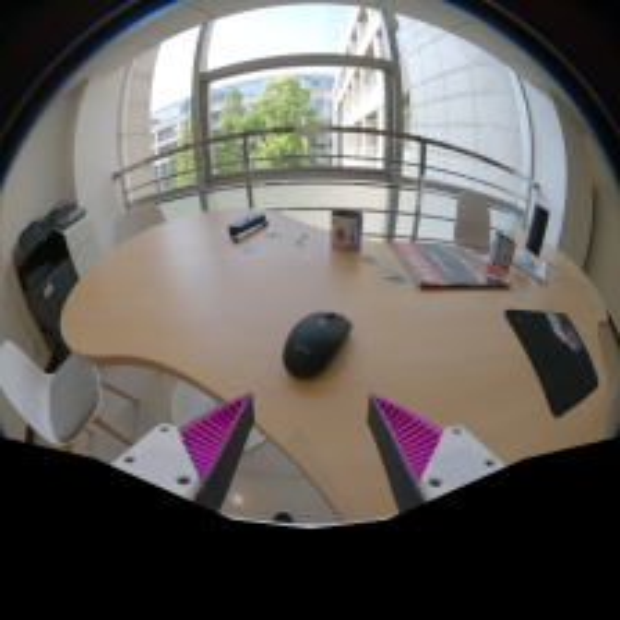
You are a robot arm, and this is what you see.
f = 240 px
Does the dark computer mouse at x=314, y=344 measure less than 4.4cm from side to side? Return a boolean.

false

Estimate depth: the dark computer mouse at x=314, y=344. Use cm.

27.1cm

